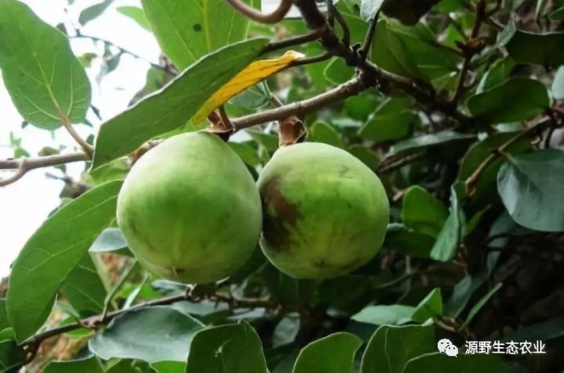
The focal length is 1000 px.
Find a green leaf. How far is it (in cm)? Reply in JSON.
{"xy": [172, 101], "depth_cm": 36.1}
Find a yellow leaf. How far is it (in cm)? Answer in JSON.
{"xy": [244, 82], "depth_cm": 39.3}
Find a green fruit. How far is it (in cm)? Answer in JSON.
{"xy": [190, 209], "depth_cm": 35.7}
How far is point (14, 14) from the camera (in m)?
0.416
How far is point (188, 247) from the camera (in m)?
0.363
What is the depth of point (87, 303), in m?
0.554
